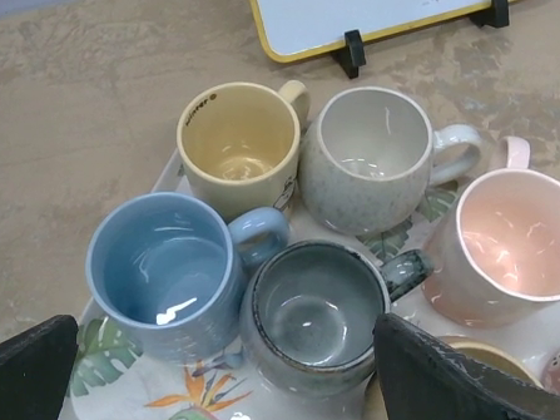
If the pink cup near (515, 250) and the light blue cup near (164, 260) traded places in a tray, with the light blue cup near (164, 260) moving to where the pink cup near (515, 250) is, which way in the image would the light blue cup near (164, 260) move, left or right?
Right

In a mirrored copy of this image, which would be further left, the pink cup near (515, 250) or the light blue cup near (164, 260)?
The pink cup

